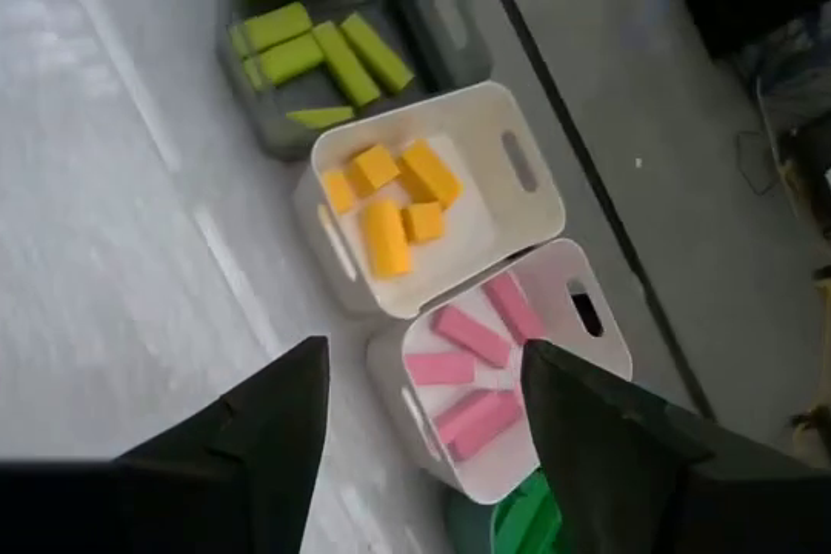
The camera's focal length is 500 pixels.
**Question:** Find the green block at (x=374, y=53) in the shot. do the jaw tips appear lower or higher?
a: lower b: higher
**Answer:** a: lower

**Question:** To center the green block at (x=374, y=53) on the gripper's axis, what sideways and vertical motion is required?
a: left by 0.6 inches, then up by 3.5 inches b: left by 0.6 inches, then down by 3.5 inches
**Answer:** a: left by 0.6 inches, then up by 3.5 inches

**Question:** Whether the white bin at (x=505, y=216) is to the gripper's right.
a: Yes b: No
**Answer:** a: Yes

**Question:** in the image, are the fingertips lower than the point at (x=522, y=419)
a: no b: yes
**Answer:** a: no

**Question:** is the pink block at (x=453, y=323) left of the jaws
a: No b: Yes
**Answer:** a: No

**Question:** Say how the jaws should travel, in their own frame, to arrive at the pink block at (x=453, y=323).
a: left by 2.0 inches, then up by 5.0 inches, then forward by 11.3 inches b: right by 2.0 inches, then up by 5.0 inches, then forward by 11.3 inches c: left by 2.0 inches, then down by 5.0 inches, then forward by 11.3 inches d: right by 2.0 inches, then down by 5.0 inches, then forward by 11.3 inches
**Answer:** d: right by 2.0 inches, then down by 5.0 inches, then forward by 11.3 inches

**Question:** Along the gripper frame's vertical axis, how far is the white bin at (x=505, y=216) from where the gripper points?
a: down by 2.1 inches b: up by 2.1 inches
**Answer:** a: down by 2.1 inches

